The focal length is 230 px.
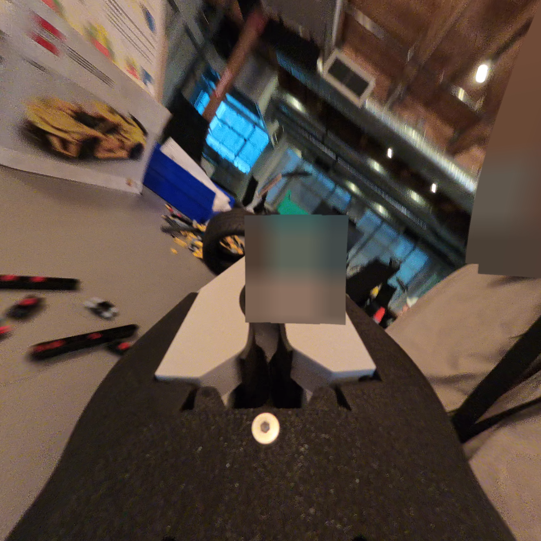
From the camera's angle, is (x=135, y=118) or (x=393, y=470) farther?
(x=135, y=118)

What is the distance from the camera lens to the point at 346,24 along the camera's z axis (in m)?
3.231

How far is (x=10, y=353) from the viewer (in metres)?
0.140

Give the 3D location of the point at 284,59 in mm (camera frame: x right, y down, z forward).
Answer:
(214, -3184, 3417)

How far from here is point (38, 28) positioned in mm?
252

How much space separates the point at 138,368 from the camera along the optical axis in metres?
0.066

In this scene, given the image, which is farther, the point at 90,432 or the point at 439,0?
the point at 439,0

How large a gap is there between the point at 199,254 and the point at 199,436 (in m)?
0.418

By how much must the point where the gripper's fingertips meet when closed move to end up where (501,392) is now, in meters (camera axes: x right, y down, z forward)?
(0.199, 0.120, 0.043)

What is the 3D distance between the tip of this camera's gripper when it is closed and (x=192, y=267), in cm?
26.4

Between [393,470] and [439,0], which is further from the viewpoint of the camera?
[439,0]

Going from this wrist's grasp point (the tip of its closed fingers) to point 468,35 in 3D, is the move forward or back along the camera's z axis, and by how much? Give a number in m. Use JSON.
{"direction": "forward", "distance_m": 2.292}

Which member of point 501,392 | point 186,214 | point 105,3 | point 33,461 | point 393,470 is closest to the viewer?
point 393,470

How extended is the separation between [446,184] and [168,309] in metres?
4.573

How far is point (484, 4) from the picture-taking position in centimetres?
216.1

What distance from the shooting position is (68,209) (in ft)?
0.977

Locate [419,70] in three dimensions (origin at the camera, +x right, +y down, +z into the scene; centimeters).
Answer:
(203.2, -271.8, 308.6)

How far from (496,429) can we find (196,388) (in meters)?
0.262

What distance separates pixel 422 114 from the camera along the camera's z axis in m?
3.555

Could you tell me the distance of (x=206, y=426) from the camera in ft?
0.164

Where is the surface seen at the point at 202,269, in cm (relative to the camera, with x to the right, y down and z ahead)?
(-11.8, -0.1, 39.7)

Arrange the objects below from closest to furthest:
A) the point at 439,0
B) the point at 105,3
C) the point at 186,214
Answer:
1. the point at 105,3
2. the point at 186,214
3. the point at 439,0

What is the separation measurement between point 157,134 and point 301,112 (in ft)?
17.906

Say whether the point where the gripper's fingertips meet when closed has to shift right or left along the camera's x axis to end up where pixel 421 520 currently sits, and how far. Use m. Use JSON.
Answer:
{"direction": "right", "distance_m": 0.026}

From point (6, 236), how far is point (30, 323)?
107mm

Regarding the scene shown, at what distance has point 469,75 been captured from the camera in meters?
2.778

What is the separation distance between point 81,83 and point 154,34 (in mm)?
257
